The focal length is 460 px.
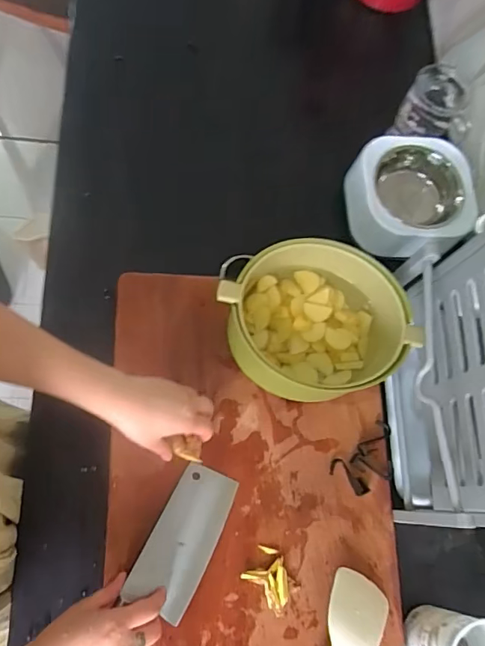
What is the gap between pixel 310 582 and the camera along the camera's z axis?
19.88 inches

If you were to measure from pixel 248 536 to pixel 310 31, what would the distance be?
92.3 centimetres

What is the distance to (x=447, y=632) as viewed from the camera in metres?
0.465

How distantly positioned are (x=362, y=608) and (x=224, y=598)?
152 mm

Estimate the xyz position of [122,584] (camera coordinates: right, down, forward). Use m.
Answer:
(-0.131, 0.286, 0.443)

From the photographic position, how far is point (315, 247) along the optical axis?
1.843ft

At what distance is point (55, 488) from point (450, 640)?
1.519 ft

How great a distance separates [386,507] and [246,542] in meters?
0.177

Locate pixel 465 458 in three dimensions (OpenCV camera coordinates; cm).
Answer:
(24.4, 16.2, 53.2)

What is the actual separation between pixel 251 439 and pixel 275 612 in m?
0.197

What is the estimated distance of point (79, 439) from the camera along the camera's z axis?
1.746 ft

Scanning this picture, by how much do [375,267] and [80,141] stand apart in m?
0.735

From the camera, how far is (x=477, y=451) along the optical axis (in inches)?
20.50

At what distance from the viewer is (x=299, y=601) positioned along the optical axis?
0.492m

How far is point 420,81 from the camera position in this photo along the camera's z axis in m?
0.754

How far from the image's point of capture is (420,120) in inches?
29.40

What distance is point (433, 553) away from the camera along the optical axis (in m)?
0.562

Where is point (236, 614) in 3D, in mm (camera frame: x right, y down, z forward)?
(-10, 334, 473)
